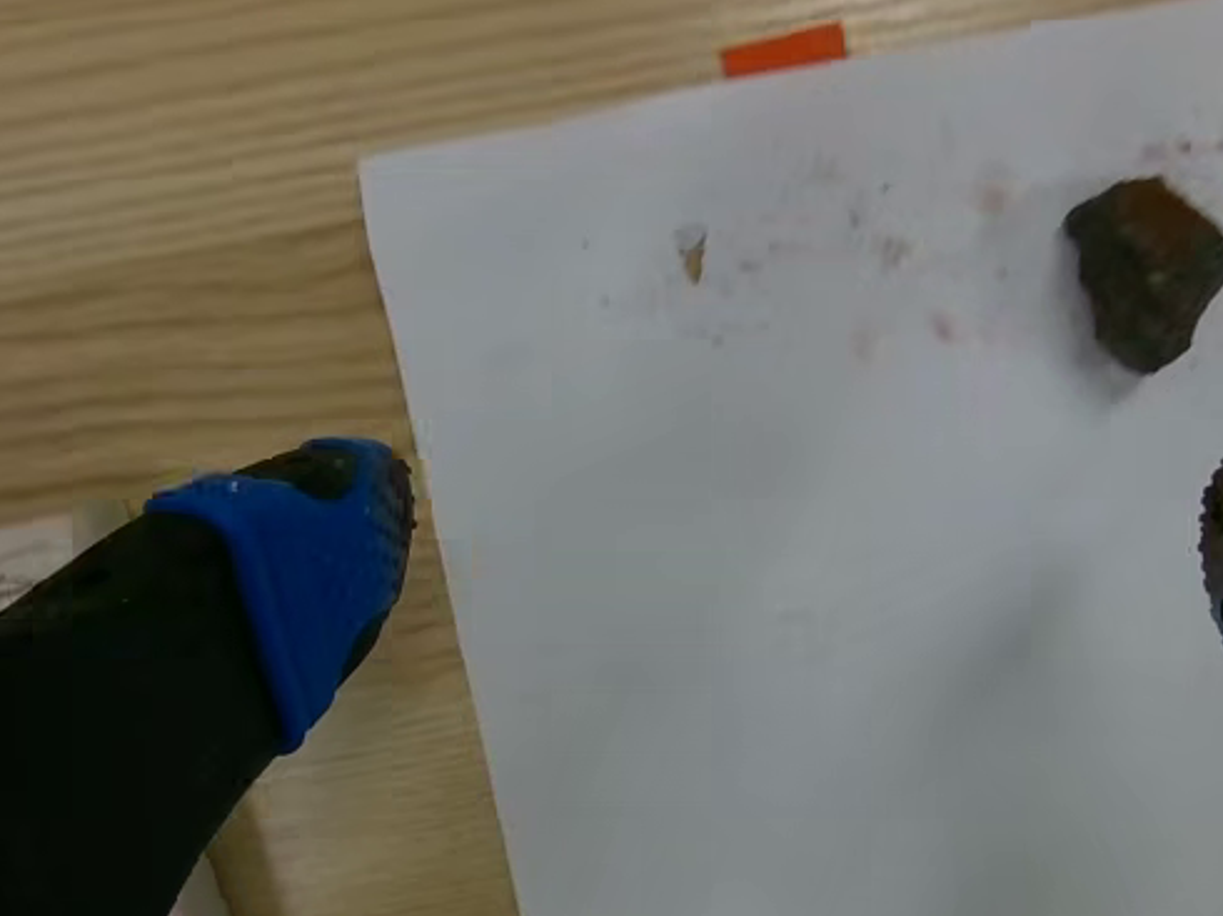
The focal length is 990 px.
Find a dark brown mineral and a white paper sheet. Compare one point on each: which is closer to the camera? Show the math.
Dark brown mineral: pixel (1151, 258), depth ≈ 14.3 cm
White paper sheet: pixel (887, 757), depth ≈ 17.2 cm
Comparison: 14.3 < 17.2
Closer: dark brown mineral
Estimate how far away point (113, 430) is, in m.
0.17
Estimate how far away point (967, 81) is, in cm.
15.7
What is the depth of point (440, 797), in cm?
17.3
